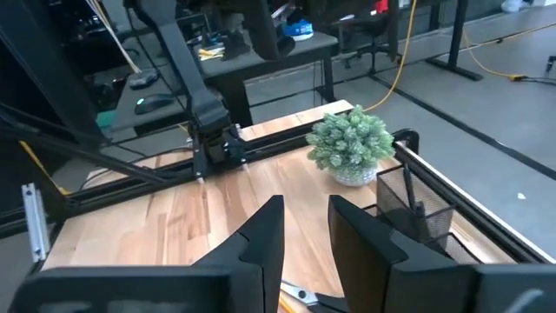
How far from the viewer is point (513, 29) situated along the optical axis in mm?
3366

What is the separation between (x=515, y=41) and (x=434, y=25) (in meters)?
1.052

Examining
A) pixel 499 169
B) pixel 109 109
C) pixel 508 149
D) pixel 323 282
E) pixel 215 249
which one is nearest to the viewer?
pixel 215 249

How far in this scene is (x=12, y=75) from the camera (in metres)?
2.165

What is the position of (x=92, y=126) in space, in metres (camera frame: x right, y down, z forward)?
(-1.891, -0.304, 2.769)

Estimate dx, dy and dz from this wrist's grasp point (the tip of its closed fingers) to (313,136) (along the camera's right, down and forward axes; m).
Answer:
(0.044, -0.057, 0.408)

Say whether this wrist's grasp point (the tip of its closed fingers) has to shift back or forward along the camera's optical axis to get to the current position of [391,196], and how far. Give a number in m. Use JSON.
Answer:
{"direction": "forward", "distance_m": 0.292}

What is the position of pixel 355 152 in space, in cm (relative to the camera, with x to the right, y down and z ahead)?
(12.0, -0.8, 46.9)

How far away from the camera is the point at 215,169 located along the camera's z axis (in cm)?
66.2

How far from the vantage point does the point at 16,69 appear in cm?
216.6

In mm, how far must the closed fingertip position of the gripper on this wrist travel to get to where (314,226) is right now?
392

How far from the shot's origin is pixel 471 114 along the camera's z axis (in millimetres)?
2204

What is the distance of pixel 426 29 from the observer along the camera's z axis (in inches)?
154.02

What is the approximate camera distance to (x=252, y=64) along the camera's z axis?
89.6 centimetres

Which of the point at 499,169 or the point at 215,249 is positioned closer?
the point at 215,249

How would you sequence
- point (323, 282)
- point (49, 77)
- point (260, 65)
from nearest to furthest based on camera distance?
point (323, 282) → point (260, 65) → point (49, 77)

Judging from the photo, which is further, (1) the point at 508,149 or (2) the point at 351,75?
(2) the point at 351,75

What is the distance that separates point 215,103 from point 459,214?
19.16 inches

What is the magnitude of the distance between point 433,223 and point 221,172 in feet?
1.504

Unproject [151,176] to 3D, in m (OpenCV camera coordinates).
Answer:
(-0.294, 0.042, 0.626)

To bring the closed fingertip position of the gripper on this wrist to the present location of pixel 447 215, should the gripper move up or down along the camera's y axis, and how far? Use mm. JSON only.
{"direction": "down", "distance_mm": 54}

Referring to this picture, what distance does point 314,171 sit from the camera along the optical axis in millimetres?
608

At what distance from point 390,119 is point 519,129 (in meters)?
0.857

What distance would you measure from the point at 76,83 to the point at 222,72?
260.3cm

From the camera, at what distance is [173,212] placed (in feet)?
1.889

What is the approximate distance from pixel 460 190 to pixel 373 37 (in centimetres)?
329.2

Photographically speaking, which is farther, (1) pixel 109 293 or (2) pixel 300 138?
(2) pixel 300 138
